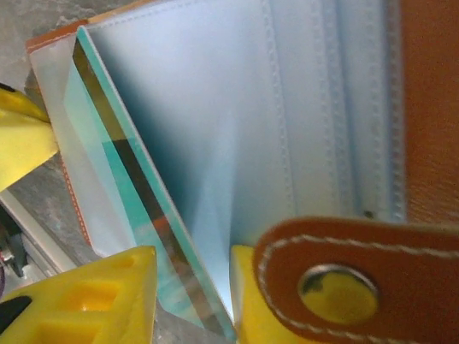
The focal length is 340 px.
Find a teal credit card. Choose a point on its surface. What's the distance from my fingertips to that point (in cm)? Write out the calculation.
Where the fingertips would meet: pixel (194, 261), depth ≈ 9.3 cm
Teal credit card: pixel (120, 159), depth ≈ 10.7 cm
Ahead = object depth − fingertip depth = 10.7 − 9.3 = 1.4 cm
Right of the fingertips ≈ -2.4 cm
Down from the fingertips ≈ -2.8 cm
Distance = √(ahead² + right² + down²) = √(1.4² + (-2.4)² + (-2.8)²) = 3.9 cm
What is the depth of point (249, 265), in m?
0.076
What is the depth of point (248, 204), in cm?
8.2
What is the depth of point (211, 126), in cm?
8.1
